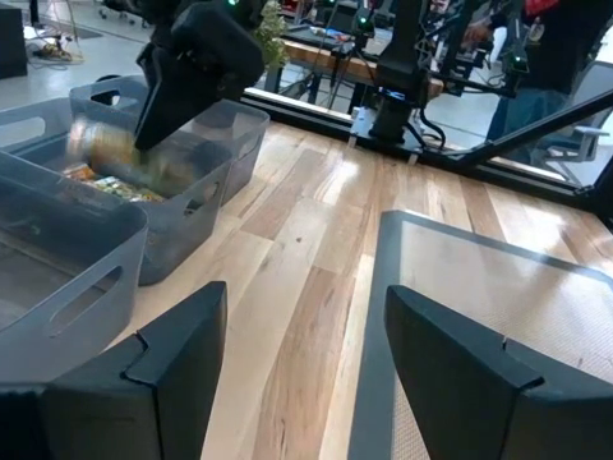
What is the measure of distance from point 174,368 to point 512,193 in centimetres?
73.9

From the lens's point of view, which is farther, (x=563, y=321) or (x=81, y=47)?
(x=81, y=47)

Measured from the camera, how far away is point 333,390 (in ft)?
0.922

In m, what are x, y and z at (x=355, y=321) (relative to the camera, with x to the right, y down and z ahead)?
(0.040, 0.075, 0.344)

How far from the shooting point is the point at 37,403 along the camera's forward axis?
0.032 metres

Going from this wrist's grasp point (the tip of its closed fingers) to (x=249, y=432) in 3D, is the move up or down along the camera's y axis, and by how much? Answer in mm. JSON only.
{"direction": "down", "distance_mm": 99}

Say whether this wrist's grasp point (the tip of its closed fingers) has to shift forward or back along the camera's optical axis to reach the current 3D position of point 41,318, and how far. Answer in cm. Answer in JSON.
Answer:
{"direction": "forward", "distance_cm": 7.3}

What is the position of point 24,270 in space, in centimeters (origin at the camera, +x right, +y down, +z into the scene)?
(-21.6, 3.1, 30.1)

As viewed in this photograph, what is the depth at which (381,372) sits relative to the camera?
305 millimetres

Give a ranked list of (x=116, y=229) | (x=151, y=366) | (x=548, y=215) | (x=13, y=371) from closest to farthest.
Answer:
(x=151, y=366) < (x=13, y=371) < (x=116, y=229) < (x=548, y=215)

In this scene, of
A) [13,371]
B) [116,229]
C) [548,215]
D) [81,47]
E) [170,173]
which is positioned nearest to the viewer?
[13,371]

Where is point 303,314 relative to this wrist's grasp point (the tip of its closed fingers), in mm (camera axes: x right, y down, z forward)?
(-6, 49, 227)

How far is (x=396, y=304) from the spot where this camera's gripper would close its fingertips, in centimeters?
2.1

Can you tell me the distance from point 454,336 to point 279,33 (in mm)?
592

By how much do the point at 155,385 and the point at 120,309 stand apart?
23.0 centimetres

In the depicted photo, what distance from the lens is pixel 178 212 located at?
0.976ft

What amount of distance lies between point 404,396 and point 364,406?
33 mm

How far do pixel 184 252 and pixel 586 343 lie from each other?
374mm

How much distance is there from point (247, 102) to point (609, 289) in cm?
61.0

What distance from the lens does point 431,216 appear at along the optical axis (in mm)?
554

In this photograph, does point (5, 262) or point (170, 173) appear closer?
point (5, 262)

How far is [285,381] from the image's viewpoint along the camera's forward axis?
277 mm

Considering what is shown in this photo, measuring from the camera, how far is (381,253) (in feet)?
1.462

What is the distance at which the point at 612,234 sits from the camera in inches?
25.41

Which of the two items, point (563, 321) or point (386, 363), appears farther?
point (563, 321)

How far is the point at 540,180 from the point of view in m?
0.730

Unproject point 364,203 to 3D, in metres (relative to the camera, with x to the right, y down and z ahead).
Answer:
(0.074, -0.034, 0.542)
